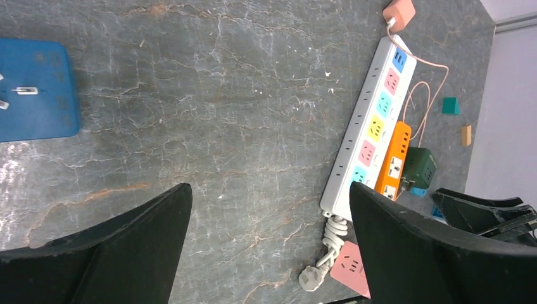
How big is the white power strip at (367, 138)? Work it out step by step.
Actual size: about 28.2 cm
Edge pixels: (339, 215), (400, 50)
Size in pixels = sqrt((400 - 339)^2 + (215 - 50)^2) = 176 px
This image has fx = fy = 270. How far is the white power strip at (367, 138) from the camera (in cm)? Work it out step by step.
Depth = focal length * actual size / size in pixels = 270 * 28.2 / 176 = 43.3 cm
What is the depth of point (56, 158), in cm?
22.3
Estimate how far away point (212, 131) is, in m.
0.300
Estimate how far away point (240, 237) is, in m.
0.335
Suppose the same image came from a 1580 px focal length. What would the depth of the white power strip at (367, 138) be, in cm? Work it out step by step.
Depth = focal length * actual size / size in pixels = 1580 * 28.2 / 176 = 253.2 cm
